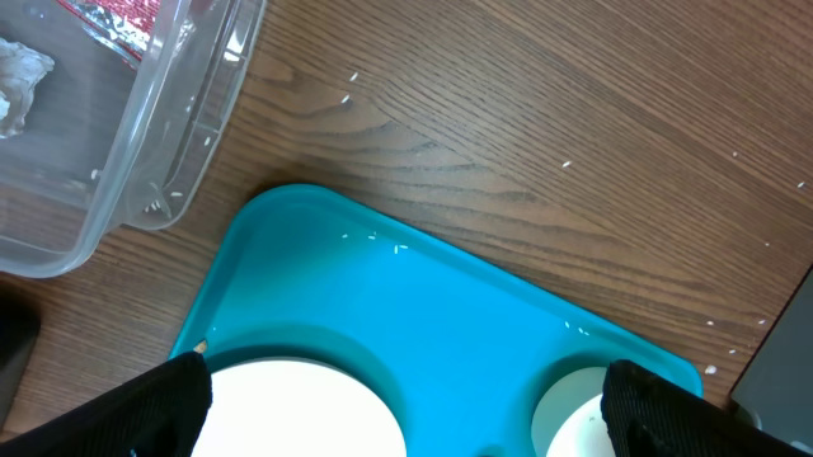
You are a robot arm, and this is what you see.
Query: If the gripper pushed the pale disc at 295,410 sideways away from itself, which way would the pale disc at 295,410 slide, right or left, from the camera's view?
Result: Left.
Query: On a mirror-reversed display of this view, which side of the pale disc at 295,410 would the tissue at 27,65 show up on, left or right?
Result: Right.
Query: Could the gripper sweep through the whole right half of the photo and hit the tissue at 27,65?
Result: No.
